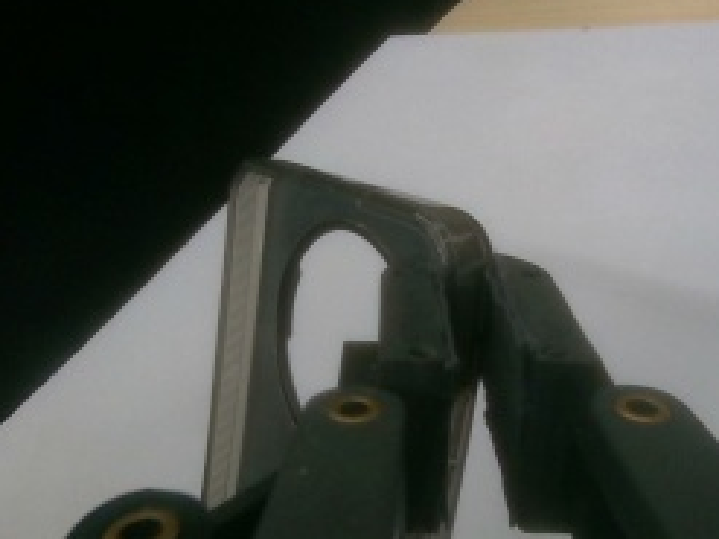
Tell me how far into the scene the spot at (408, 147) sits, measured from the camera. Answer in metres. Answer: 0.401 metres.
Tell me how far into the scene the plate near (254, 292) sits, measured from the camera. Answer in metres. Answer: 0.171 metres.
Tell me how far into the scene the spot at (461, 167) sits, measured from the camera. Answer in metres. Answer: 0.358 metres.
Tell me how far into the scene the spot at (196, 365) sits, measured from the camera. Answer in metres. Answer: 0.359 metres.
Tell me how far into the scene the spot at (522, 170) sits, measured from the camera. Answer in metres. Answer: 0.328 metres.
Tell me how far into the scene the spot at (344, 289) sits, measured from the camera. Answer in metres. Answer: 0.336 metres.
